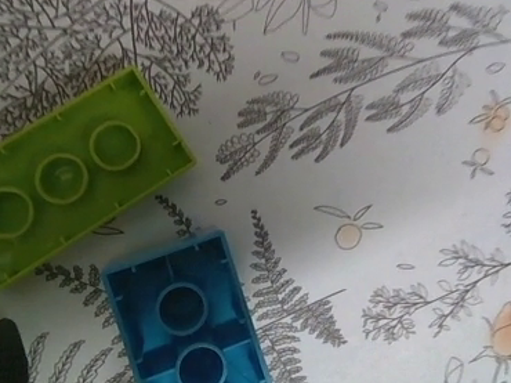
If the upturned lime brick at [51, 180] were shoved sideways into the upturned blue brick at [196, 360], which side of the upturned lime brick at [51, 180] would take the hit, right or left, as the camera sees it?
(1) left
(2) right
2
If this photo were printed on thin paper and held up to a light, would the upturned blue brick at [196, 360] look to the left or right of the upturned lime brick at [51, 180] when seen from the front?
(1) right
(2) left
1
A horizontal line sweeps down the photo from the top edge. Which of the upturned lime brick at [51, 180] or the upturned blue brick at [196, 360] does it touch first?
(1) the upturned lime brick
(2) the upturned blue brick
1
With image rows numbered from the top starting at zero, is the row number of the upturned blue brick at [196, 360] larger than that of the upturned lime brick at [51, 180]?
(1) yes
(2) no
1
